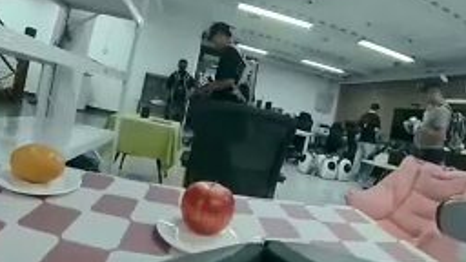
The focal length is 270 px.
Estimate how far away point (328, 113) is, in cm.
552.8
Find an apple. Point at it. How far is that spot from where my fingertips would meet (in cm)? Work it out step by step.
Where the fingertips would meet: at (282, 240), depth: about 11.0 cm
Apple: at (210, 204), depth: about 37.3 cm
Ahead = object depth - fingertip depth = 37.3 - 11.0 = 26.3 cm
Right of the fingertips: about -8.3 cm
Down from the fingertips: about 7.4 cm
Total distance = sqrt(ahead^2 + right^2 + down^2) = sqrt(26.3^2 + (-8.3)^2 + 7.4^2) = 28.6 cm
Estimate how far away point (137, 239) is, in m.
0.325
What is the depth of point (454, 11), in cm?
330.8
